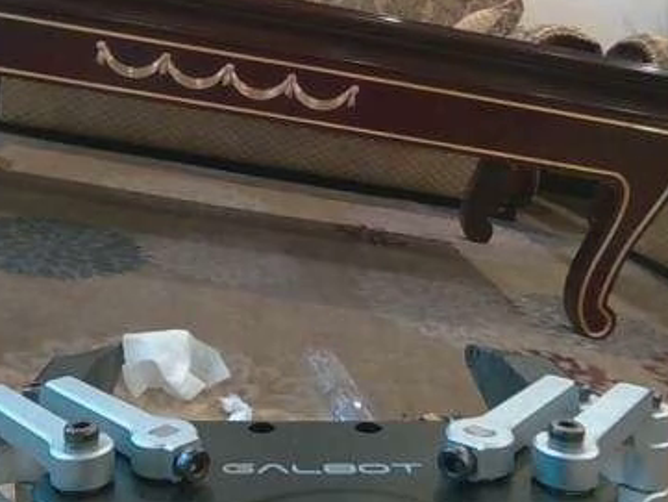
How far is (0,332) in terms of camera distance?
928 millimetres

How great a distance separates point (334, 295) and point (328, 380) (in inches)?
19.35

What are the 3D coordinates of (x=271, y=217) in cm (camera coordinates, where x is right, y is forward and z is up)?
(-16.7, 190.0, 8.9)

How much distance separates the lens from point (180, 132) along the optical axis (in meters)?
2.359

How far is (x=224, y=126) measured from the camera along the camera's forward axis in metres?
2.349

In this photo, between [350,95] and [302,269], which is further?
[302,269]

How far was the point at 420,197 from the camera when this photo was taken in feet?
8.372

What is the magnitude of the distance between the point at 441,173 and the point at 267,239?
3.358 ft

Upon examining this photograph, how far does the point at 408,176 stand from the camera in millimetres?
2498

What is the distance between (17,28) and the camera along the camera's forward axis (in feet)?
3.774

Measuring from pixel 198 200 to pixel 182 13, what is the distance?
78.8 cm

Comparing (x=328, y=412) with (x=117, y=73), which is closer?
(x=328, y=412)

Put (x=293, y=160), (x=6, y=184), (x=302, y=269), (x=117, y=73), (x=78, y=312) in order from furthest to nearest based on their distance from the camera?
(x=293, y=160), (x=6, y=184), (x=302, y=269), (x=117, y=73), (x=78, y=312)

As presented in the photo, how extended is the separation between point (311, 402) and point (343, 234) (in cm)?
96.3

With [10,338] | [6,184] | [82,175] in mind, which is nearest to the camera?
[10,338]

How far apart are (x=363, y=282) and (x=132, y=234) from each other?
490 mm

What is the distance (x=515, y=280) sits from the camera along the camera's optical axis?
174.3cm

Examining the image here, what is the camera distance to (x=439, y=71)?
1258 millimetres

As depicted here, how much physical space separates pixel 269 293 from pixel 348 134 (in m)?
0.317

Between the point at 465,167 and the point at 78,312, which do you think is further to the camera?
the point at 465,167

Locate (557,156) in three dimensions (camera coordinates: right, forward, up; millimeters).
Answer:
(397, 1330, 171)

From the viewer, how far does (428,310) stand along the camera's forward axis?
140.3cm

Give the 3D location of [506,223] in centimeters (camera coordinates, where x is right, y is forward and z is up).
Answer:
(57.0, 249.5, 9.7)
